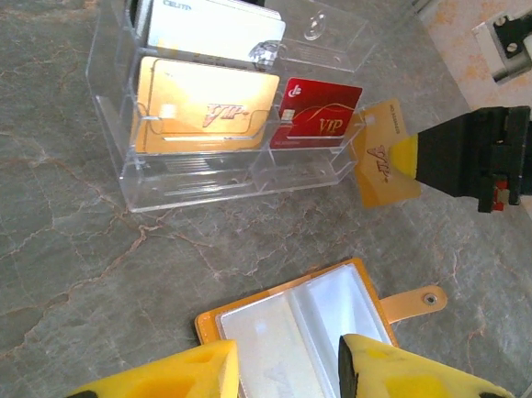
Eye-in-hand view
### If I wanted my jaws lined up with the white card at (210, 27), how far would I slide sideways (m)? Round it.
0.04 meters left

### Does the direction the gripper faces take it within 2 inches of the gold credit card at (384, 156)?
No

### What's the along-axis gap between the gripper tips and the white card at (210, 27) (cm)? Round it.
Approximately 16 centimeters

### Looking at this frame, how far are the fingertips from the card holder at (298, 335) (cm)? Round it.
Approximately 15 centimeters

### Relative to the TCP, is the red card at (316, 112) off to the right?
Yes

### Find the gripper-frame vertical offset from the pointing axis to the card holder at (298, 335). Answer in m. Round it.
0.10 meters down

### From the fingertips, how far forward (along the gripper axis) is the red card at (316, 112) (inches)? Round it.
Approximately 9 inches

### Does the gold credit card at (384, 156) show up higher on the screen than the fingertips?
Yes

